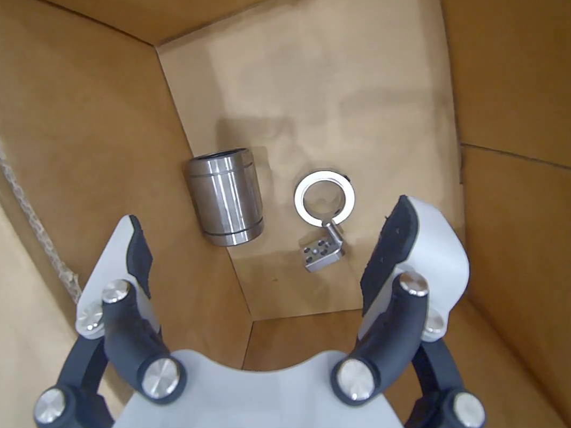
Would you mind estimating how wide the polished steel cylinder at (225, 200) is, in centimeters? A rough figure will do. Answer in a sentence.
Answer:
For the polished steel cylinder at (225, 200), the width is 5 centimeters.
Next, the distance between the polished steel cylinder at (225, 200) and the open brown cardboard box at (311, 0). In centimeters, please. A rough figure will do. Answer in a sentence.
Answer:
In the real scene, the polished steel cylinder at (225, 200) and the open brown cardboard box at (311, 0) are separated by 16 centimeters, point to point.
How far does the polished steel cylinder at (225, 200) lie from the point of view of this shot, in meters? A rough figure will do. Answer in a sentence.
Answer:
Looking through the camera, the polished steel cylinder at (225, 200) is about 0.19 meters away.
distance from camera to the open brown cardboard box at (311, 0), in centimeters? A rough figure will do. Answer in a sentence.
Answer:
The estimated depth of the open brown cardboard box at (311, 0) from the camera is 18 centimeters.
